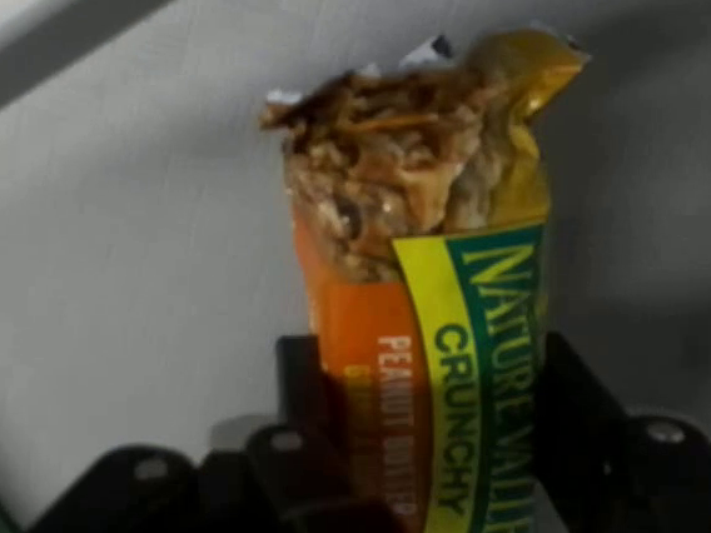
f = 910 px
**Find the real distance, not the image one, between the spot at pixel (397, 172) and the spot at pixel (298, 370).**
The distance is about 3.7 cm.

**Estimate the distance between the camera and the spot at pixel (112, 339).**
It's about 20.4 cm away.

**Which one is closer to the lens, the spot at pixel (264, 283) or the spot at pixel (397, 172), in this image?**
Going with the spot at pixel (397, 172).

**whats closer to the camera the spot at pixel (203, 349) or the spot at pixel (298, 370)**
The spot at pixel (298, 370) sits closer.

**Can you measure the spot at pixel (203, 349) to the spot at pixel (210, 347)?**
Straight line: 0.2 cm.

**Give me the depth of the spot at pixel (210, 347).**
20.6 cm or so.

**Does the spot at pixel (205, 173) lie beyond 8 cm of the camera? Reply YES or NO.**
YES

